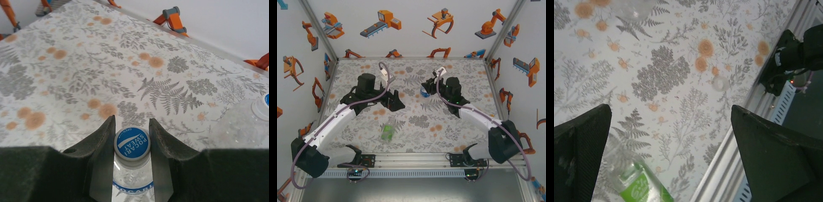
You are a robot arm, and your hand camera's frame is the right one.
### how far r the fingers from the green-label bottle located at (641, 185)
Report lengths in meters. Leave out the unit.
0.185

### how far r the fingers from the small pale disc located at (719, 83)
Report lengths in meters. Leave out the unit.
0.307

